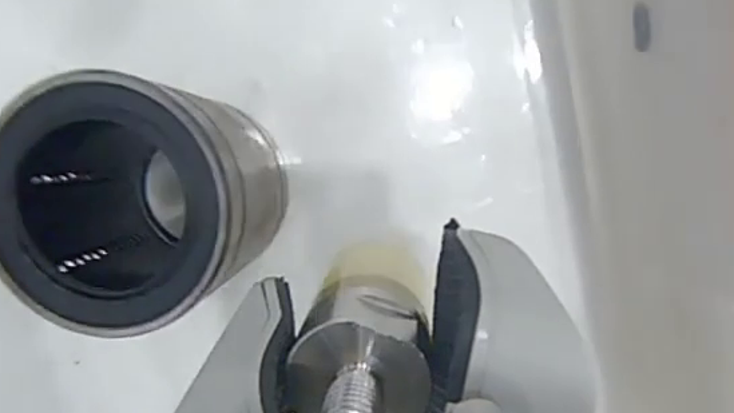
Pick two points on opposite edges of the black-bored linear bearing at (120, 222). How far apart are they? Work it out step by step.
True size ≈ 5.0 cm
Edge pixels: (88, 333), (161, 86)
Size in the image = √((161 − 88)² + (333 − 86)²) = 258 px
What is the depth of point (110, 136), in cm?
14.3
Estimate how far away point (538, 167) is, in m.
0.185
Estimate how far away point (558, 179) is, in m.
0.185
